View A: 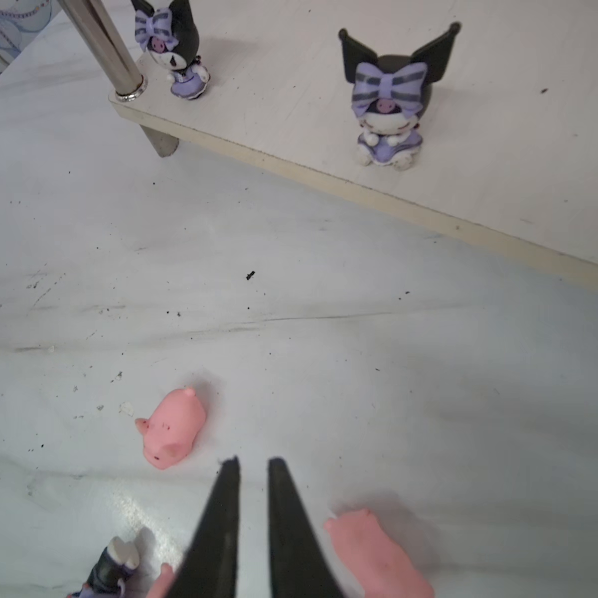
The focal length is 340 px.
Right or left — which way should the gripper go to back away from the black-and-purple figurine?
Right.

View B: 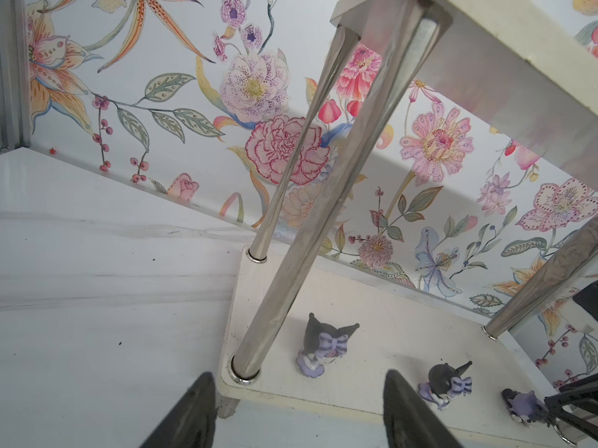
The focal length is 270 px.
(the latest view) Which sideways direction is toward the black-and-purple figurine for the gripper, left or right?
Right.

